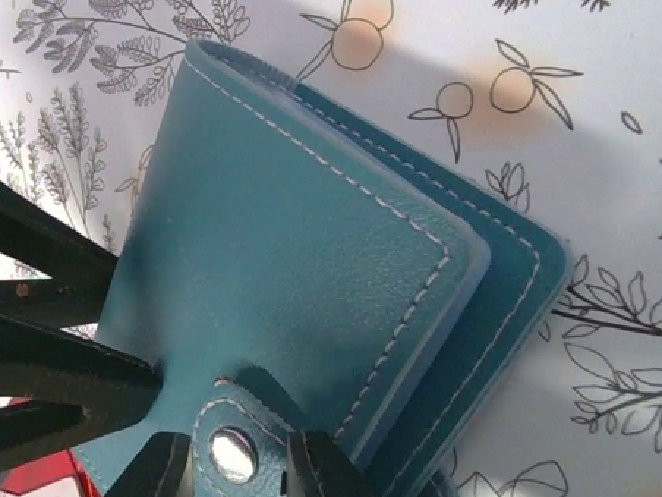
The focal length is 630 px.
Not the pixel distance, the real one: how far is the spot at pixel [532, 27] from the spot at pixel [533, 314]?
about 4.1 cm
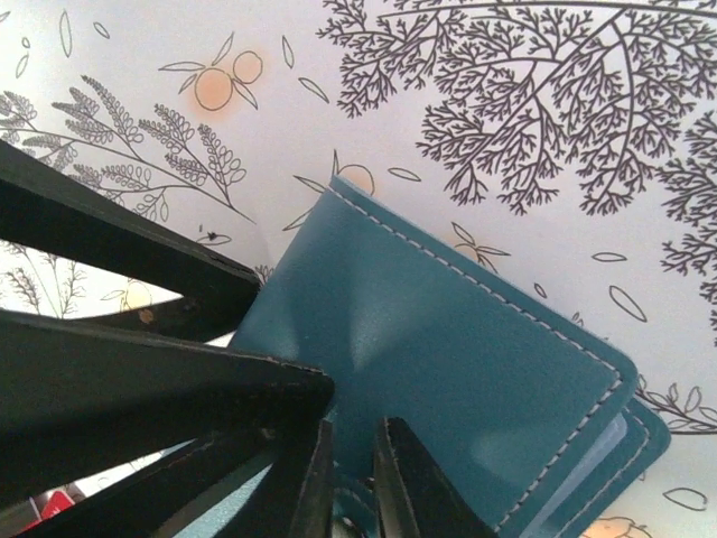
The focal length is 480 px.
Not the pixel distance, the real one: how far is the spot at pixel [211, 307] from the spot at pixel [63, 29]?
about 9.9 cm
